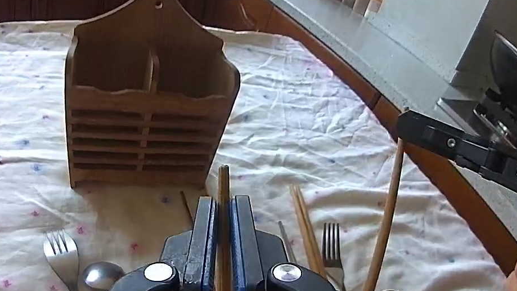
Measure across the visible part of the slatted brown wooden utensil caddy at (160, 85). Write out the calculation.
Actual size ≈ 14.5 cm
Edges: (65, 86), (239, 85)
Size in the image = √((239 − 65)² + (86 − 85)²) = 174 px
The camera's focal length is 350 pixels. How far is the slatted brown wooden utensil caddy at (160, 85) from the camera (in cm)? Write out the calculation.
Depth = focal length × actual size / size in the image = 350 × 14.5 / 174 = 29.2 cm
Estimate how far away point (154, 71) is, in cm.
27.0
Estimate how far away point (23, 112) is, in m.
0.377
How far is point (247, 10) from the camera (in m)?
1.111
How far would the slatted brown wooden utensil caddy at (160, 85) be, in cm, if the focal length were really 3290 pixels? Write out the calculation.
Depth = focal length × actual size / size in the image = 3290 × 14.5 / 174 = 274.2 cm
